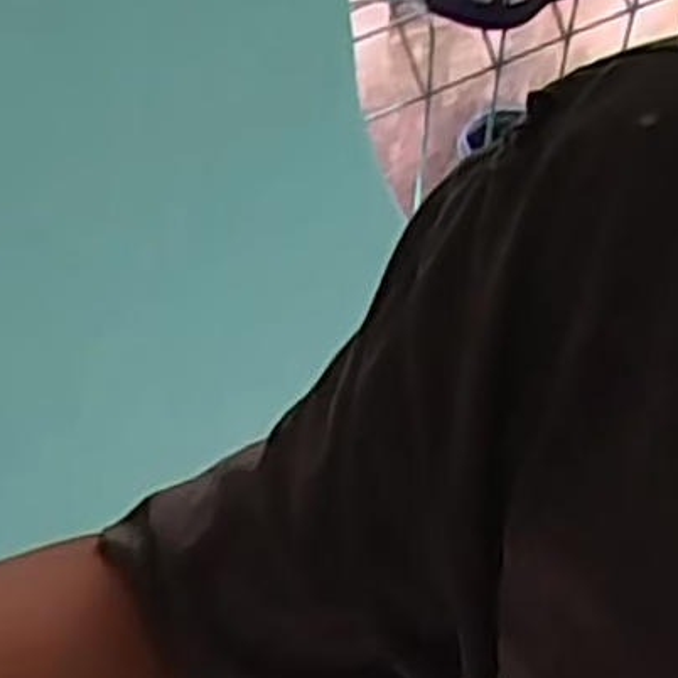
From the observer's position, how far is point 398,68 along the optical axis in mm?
2366

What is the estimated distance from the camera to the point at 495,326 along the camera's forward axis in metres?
0.290

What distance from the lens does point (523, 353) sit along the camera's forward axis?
28.5 centimetres

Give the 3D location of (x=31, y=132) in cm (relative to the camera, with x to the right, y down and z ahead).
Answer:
(-31.4, -21.1, 122.0)

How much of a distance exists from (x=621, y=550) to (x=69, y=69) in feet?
3.286

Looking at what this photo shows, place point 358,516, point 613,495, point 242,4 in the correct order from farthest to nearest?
1. point 242,4
2. point 358,516
3. point 613,495

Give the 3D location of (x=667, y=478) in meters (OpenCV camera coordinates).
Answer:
(0.070, 0.030, 0.256)

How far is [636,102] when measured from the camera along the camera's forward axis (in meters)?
0.272

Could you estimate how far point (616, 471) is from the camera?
0.266 m

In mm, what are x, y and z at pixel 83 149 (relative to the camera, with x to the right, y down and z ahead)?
(-272, -202, 1274)

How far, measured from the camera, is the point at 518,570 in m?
0.299

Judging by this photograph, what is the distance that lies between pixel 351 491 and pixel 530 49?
0.995m

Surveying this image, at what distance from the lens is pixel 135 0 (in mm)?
1107

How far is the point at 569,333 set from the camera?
0.902 ft

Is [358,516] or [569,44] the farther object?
[569,44]

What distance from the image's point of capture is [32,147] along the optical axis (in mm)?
1243

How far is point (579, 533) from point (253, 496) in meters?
0.125

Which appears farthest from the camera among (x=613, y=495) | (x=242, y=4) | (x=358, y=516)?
(x=242, y=4)

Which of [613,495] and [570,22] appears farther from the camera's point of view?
[570,22]

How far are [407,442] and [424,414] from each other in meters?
0.012

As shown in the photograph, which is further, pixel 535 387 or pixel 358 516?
pixel 358 516

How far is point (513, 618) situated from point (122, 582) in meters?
0.141

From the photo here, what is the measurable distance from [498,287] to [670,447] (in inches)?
2.27
